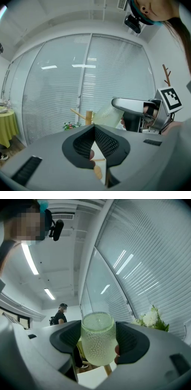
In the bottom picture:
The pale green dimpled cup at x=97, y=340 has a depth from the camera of 7 cm.
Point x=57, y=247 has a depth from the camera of 135 cm.
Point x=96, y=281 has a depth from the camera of 106 cm.
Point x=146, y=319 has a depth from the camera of 16 cm.
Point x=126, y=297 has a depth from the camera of 47 cm.
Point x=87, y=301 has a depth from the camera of 173 cm.
